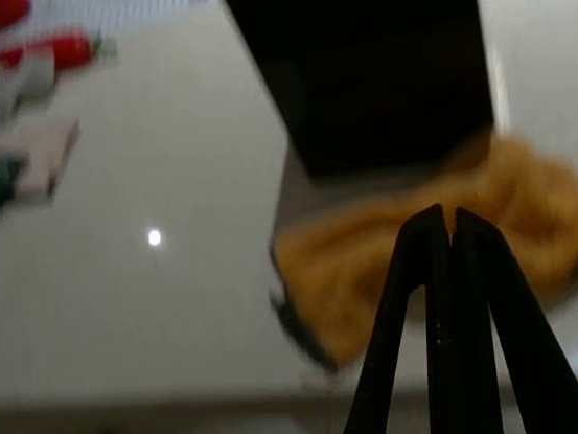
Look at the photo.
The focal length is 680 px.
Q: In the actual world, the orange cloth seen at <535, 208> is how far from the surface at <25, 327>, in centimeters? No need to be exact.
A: Around 35 cm.
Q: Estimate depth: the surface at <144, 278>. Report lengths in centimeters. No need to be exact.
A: Around 48 cm.
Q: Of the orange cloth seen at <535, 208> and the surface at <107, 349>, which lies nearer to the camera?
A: The orange cloth seen at <535, 208>.
